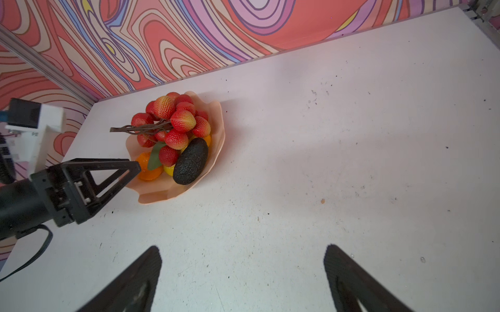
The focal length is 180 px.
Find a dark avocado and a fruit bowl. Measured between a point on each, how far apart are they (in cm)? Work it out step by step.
Dark avocado: at (190, 165), depth ≈ 33.3 cm
Fruit bowl: at (158, 190), depth ≈ 36.7 cm
Difference in the image plane ≈ 9.0 cm
Depth difference = 36.7 - 33.3 = 3.4 cm
Distance = √(difference in the image plane² + depth difference²) = √(9.0² + 3.4²) = 9.6 cm
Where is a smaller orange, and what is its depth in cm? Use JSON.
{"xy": [148, 174], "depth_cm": 36.8}
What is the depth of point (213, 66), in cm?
57.8
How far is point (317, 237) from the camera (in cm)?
26.7
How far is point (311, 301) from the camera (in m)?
0.236
